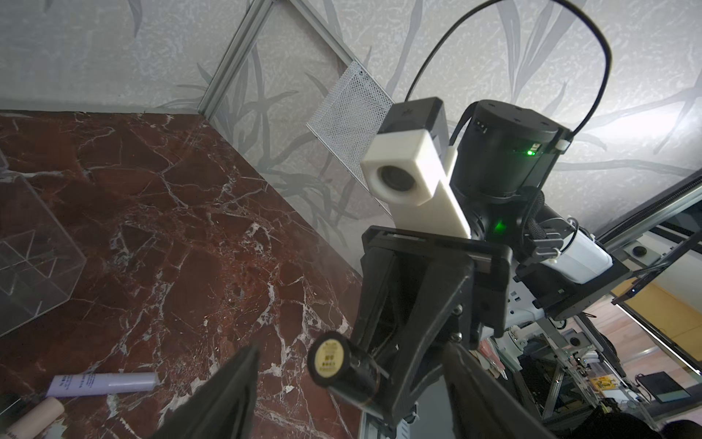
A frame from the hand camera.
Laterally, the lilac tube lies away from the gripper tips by 25.4 centimetres left.
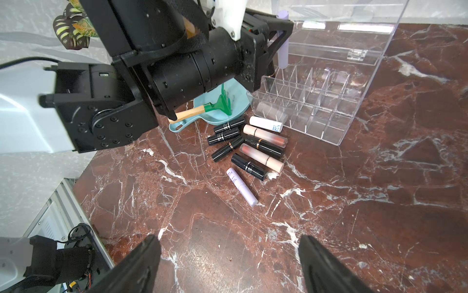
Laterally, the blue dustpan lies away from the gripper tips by 3.6 centimetres left.
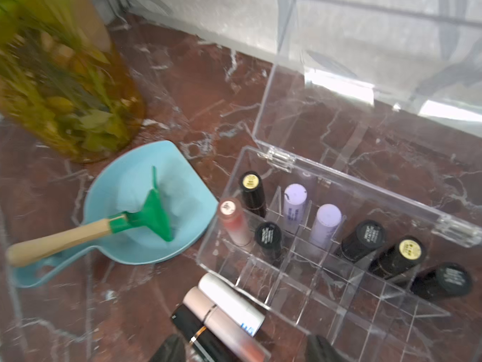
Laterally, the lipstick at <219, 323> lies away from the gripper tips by 2.3 centimetres left.
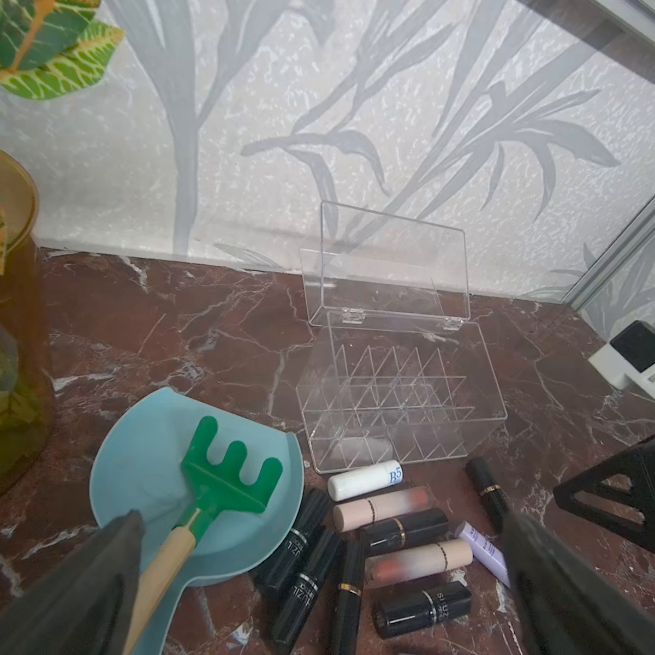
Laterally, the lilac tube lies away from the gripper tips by 14.3 centimetres right.
